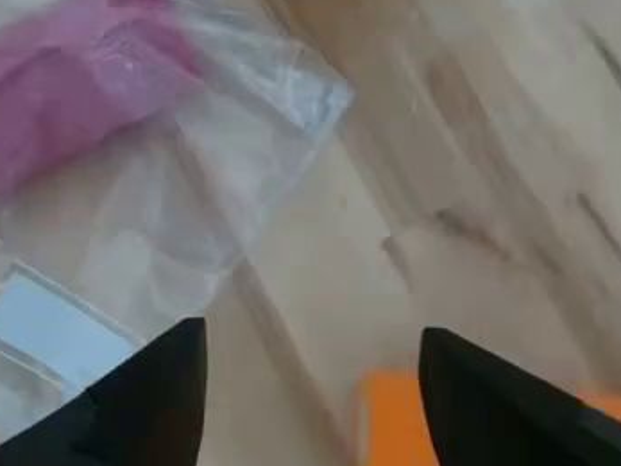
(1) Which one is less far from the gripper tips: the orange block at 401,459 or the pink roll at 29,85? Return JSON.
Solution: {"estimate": "orange block"}
